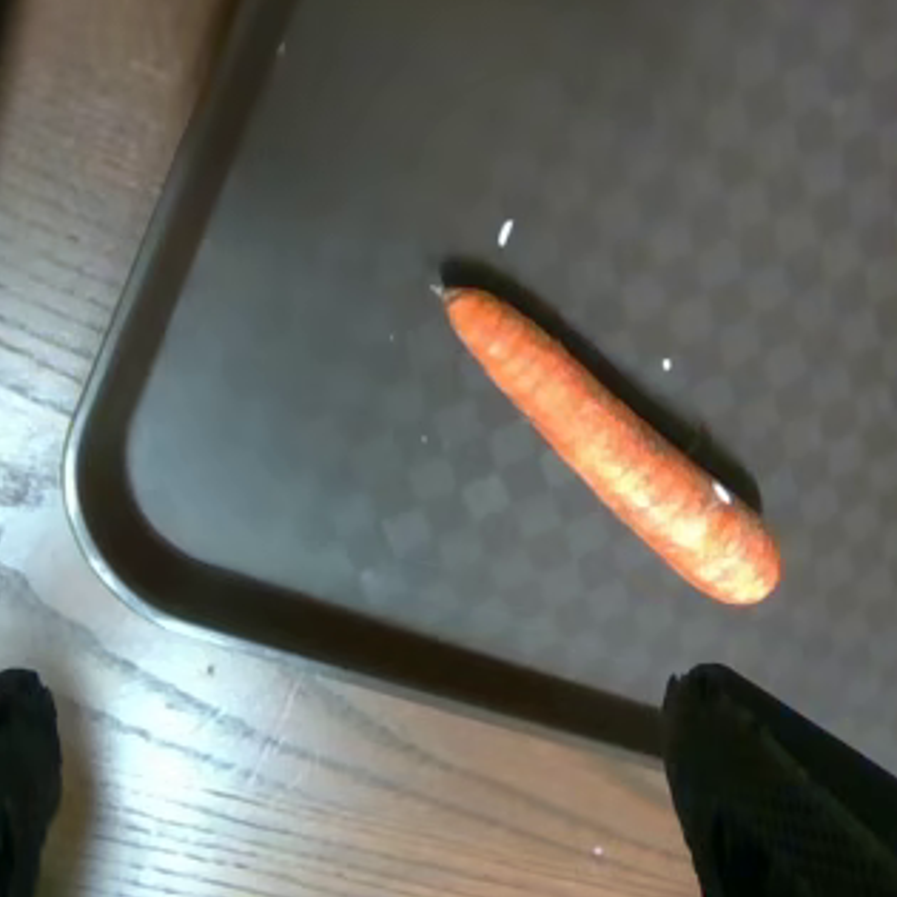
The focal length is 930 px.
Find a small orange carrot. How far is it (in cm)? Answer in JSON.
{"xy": [667, 499], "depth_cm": 25.4}
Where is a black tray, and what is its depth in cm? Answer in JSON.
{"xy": [844, 115], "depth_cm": 26.0}
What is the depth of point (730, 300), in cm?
26.8
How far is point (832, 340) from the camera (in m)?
0.277
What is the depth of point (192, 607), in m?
0.261
